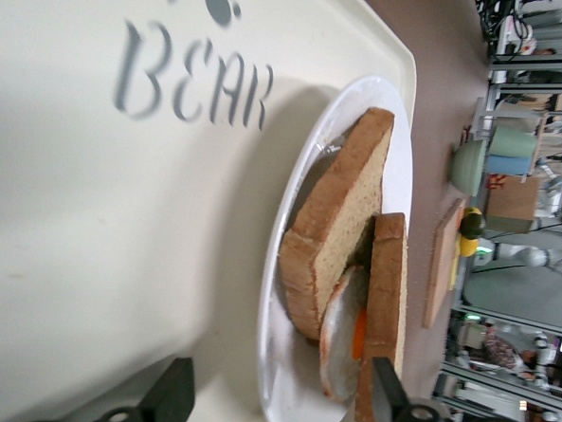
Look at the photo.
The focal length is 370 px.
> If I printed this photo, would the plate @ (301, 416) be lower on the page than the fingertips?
Yes.
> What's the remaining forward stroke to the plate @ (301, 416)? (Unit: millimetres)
The plate @ (301, 416) is 50 mm ahead.
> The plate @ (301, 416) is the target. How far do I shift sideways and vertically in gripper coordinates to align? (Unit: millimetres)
You'd move 8 mm right and 53 mm down.
